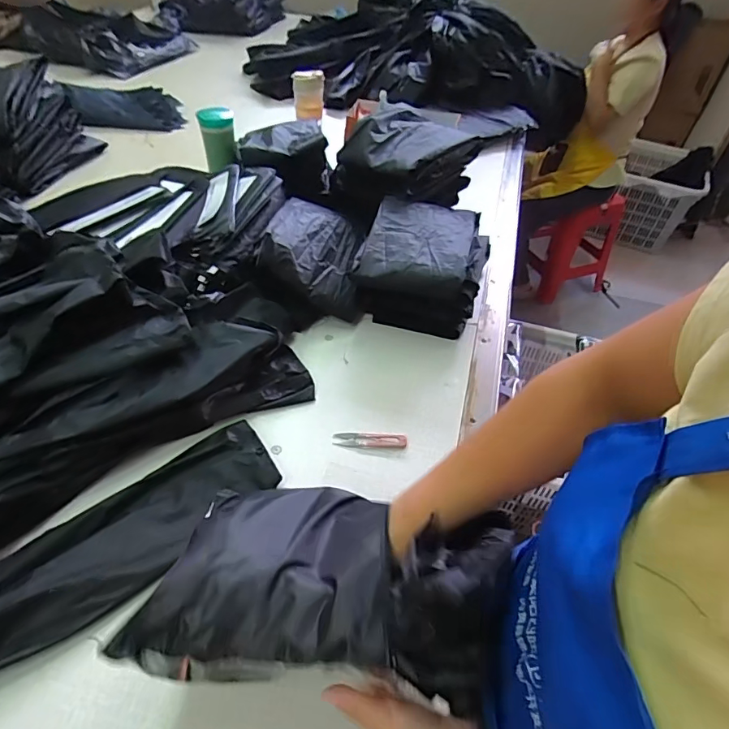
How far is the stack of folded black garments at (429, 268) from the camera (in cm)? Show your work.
Opposite edges: (433, 204), (405, 329)
Physical size ≈ 24.1 cm
Apparent size = sqrt((433 - 405)^2 + (329 - 204)^2) = 128 px
Focal length ≈ 470 px
Distance = focal length * physical size / apparent size = 470 * 24.1 / 128 = 88.5 cm
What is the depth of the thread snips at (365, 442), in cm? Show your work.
Opposite edges: (332, 439), (407, 442)
Physical size ≈ 10.7 cm
Apparent size = sqrt((407 - 332)^2 + (442 - 439)^2) = 75 px
Distance = focal length * physical size / apparent size = 470 * 10.7 / 75 = 67.1 cm
